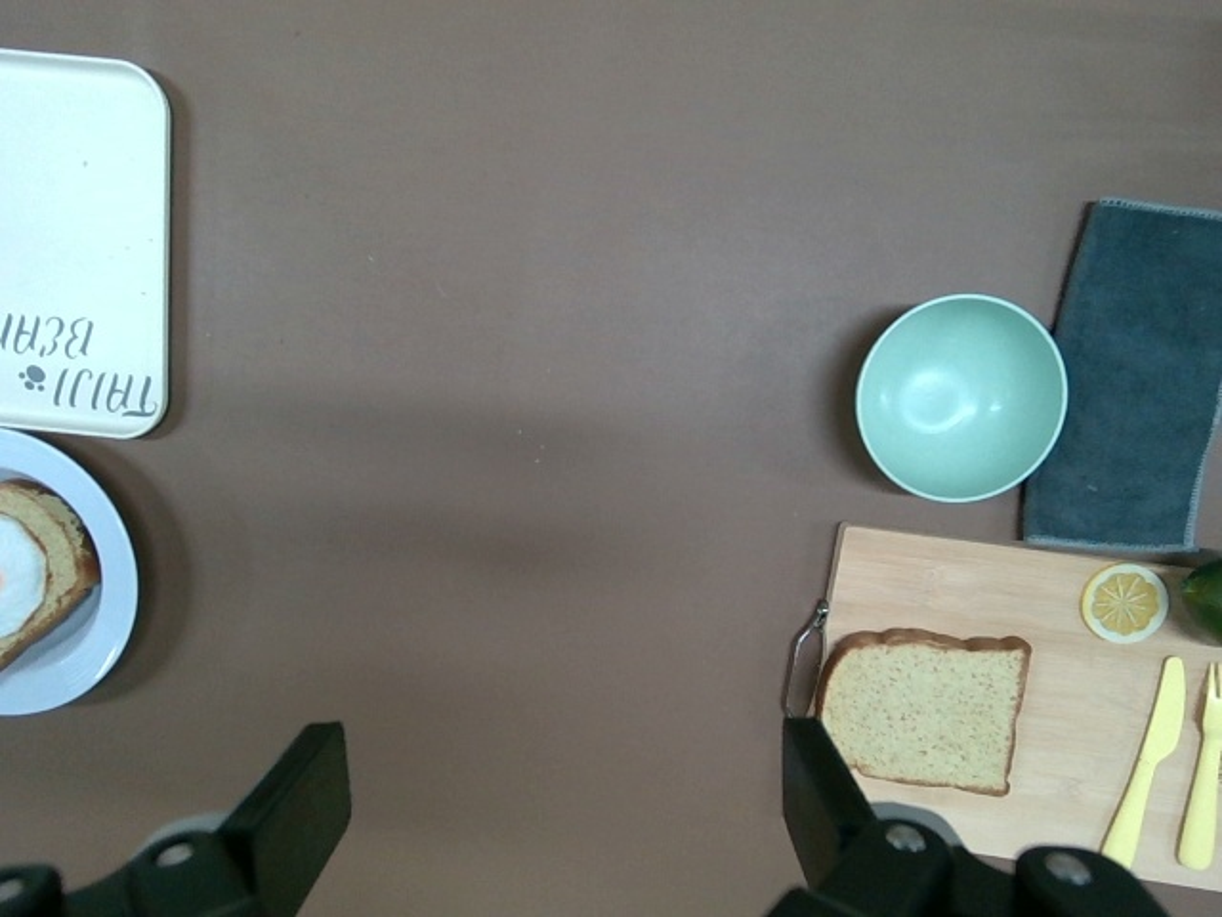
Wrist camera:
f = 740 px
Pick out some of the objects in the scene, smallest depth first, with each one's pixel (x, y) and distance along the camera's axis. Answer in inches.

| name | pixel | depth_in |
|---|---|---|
| dark blue cloth | [1138, 325] | 19.9 |
| mint green bowl | [963, 398] | 20.1 |
| lemon slice | [1121, 602] | 20.6 |
| white tray | [84, 142] | 20.6 |
| bread slice | [900, 705] | 20.7 |
| fried egg | [23, 574] | 20.9 |
| bread slice | [71, 570] | 21.0 |
| yellow knife | [1163, 730] | 21.1 |
| wooden cutting board | [1083, 717] | 21.2 |
| white plate | [56, 671] | 21.8 |

